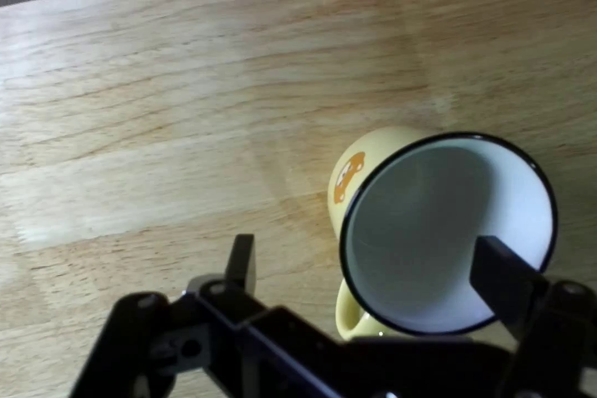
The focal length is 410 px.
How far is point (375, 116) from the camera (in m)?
0.25
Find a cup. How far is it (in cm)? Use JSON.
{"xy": [429, 189], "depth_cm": 25.8}
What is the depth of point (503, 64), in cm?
24.1
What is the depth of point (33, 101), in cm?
23.5
